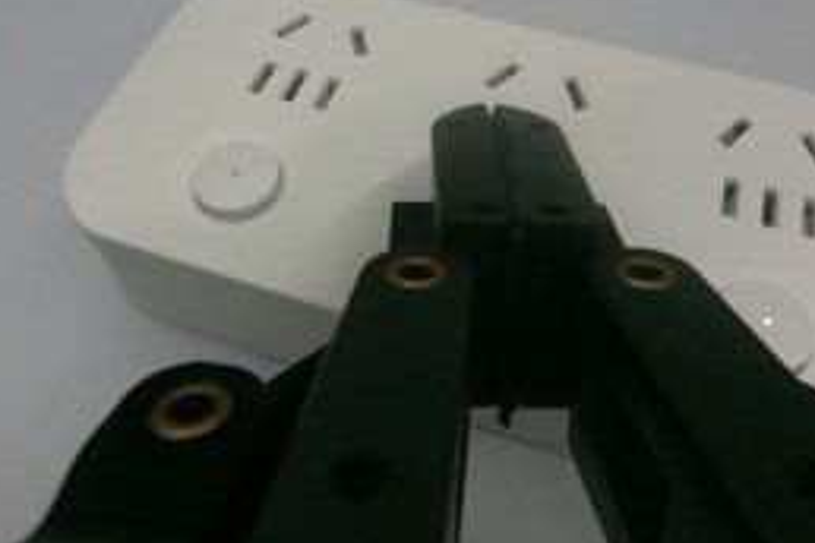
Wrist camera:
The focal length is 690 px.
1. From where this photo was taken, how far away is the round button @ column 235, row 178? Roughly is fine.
Roughly 11 centimetres.
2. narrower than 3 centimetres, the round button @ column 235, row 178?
Yes.
